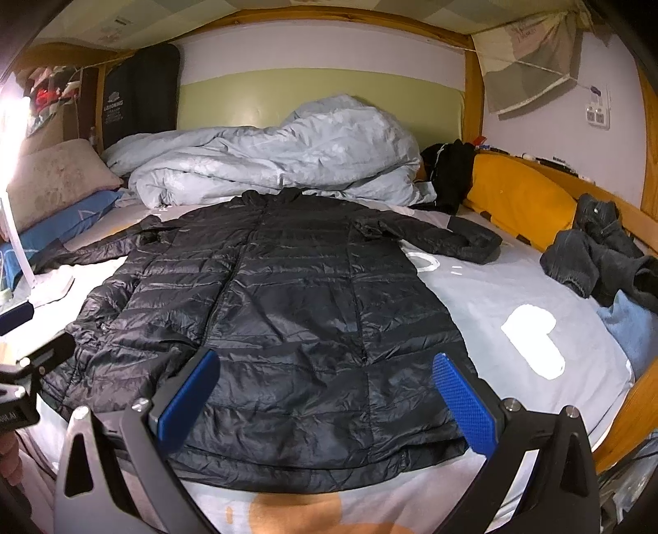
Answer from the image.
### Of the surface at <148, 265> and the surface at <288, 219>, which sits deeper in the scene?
The surface at <288, 219>

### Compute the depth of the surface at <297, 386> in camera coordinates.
204 millimetres

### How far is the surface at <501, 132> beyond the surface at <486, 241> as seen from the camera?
381 millimetres

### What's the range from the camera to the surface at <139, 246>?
459 millimetres

